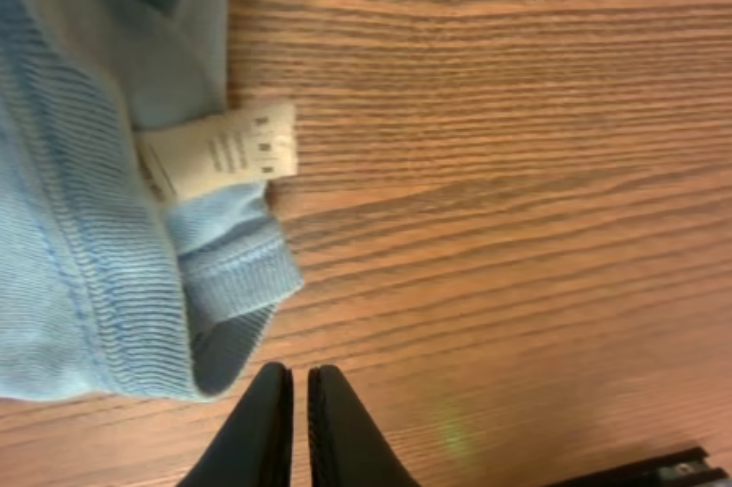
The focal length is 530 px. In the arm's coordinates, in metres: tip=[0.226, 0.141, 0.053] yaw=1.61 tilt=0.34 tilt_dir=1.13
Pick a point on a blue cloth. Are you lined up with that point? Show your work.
Blue cloth: pixel (4, 31)
Going straight down, the gripper lands at: (238, 225)
Error right in the image ≈ -0.041 m
Error up in the image ≈ 0.054 m
Image right, in the arm's axes = (cos(yaw), sin(yaw)) = (cos(1.61), sin(1.61)) = (-0.039, 0.999)
Image up, in the arm's axes = (-sin(yaw), cos(yaw)) = (-0.999, -0.039)
Move = error right × image right + error up × image up = -0.041 × (-0.039, 0.999) + 0.054 × (-0.999, -0.039) = (-0.052, -0.043) m
New position = tip + move = (0.226, 0.141) + (-0.052, -0.043) = (0.174, 0.098) m
Distance to move = √((-0.052)² + (-0.043)²) = 0.067 m
Lined up (within 0.02 m)? 0.067 ≥ 0.02, so no
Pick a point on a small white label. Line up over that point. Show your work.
Small white label: pixel (217, 152)
Going straight down, the gripper lands at: (238, 225)
Error right in the image ≈ -0.003 m
Error up in the image ≈ 0.021 m
Image right, in the arm's axes = (cos(yaw), sin(yaw)) = (cos(1.61), sin(1.61)) = (-0.039, 0.999)
Image up, in the arm's axes = (-sin(yaw), cos(yaw)) = (-0.999, -0.039)
Move = error right × image right + error up × image up = -0.003 × (-0.039, 0.999) + 0.021 × (-0.999, -0.039) = (-0.021, -0.004) m
New position = tip + move = (0.226, 0.141) + (-0.021, -0.004) = (0.205, 0.137) m
Distance to move = √((-0.021)² + (-0.004)²) = 0.021 m
Lined up to begin with (within 0.02 m)? 0.021 ≥ 0.02, so no
